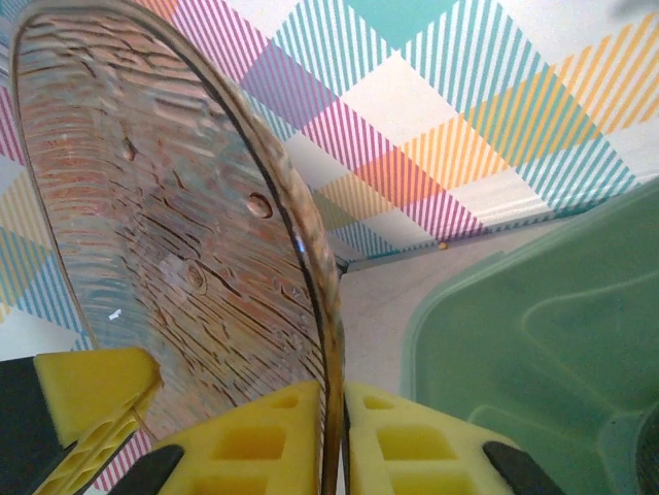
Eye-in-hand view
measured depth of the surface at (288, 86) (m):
0.434
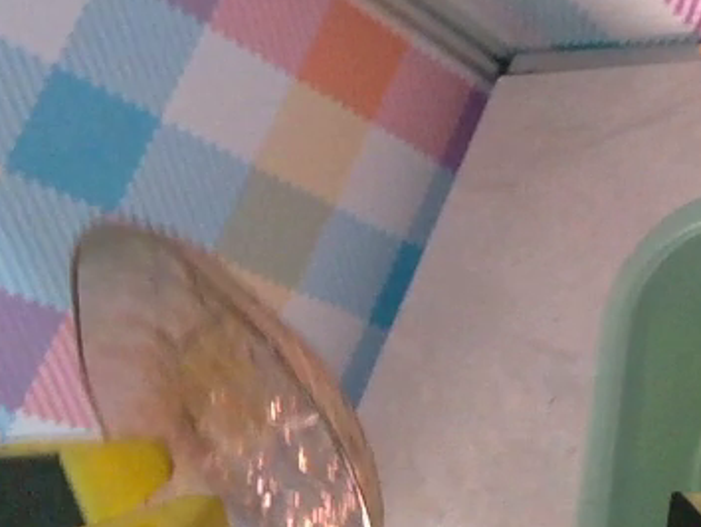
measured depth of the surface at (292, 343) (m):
0.239
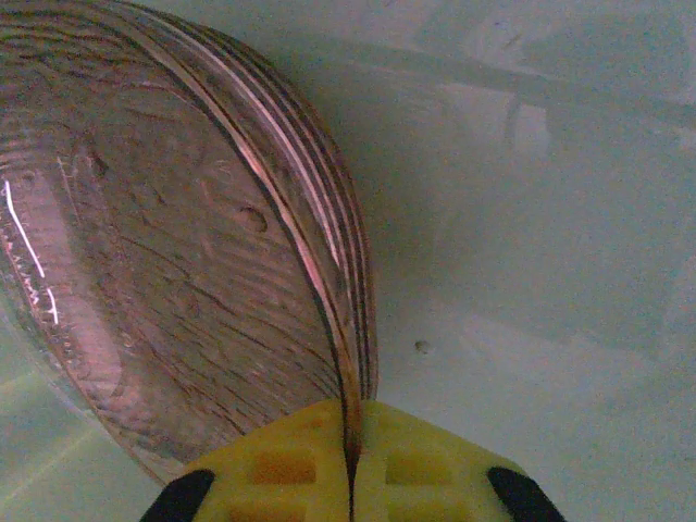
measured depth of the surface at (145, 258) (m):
0.145
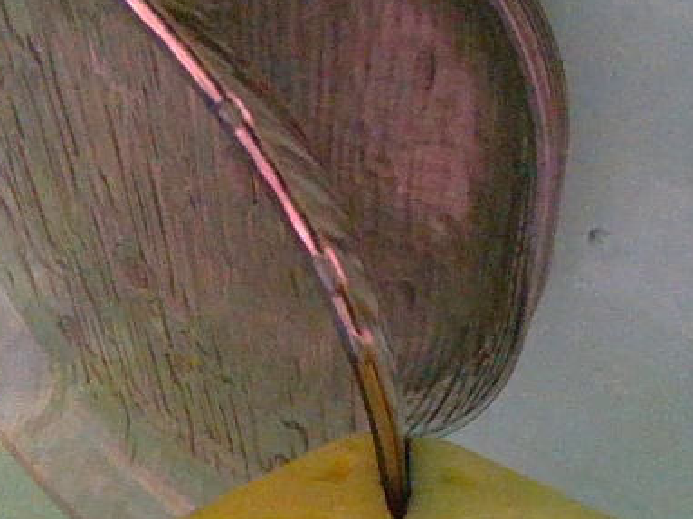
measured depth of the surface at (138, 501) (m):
0.181
